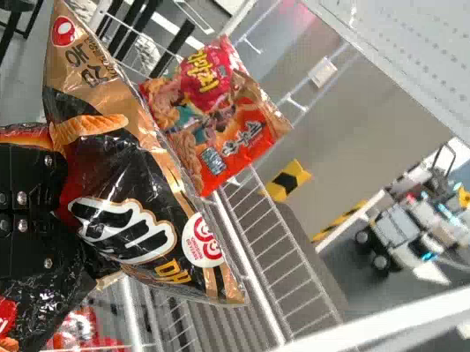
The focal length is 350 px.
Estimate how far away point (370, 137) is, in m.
1.687
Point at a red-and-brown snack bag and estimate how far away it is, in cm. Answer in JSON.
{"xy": [219, 119], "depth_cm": 62.5}
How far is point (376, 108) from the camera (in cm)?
153.1
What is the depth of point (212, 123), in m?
0.627
